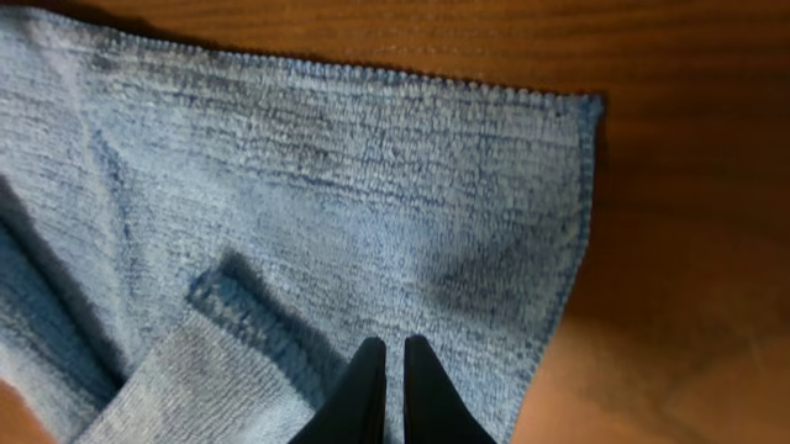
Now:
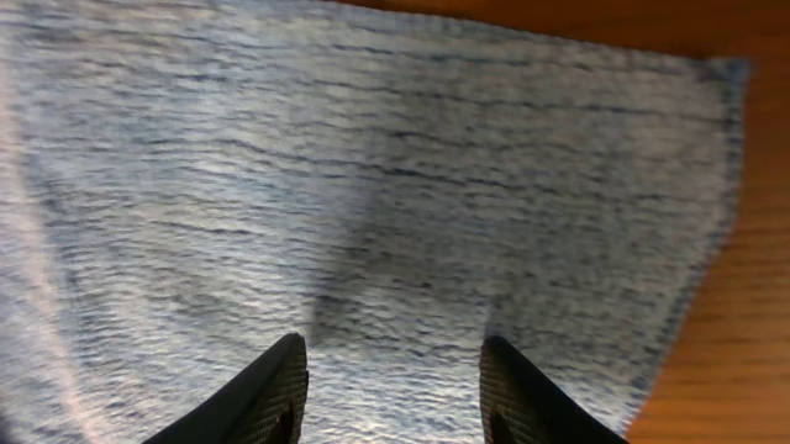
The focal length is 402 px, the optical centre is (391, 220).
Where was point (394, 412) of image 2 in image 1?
out of view
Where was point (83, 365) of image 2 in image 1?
out of view
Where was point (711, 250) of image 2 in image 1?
moved
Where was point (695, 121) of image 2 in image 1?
moved
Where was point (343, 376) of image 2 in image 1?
out of view
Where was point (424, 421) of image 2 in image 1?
out of view
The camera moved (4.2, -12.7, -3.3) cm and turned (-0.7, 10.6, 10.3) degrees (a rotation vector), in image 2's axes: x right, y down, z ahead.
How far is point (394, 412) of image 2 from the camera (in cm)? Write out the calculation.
Same point in image 1: out of view, so can't triangulate
Depth ~ 10.9 cm
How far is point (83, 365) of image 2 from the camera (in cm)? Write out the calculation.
Same point in image 1: out of view, so can't triangulate
Depth ~ 12.1 cm
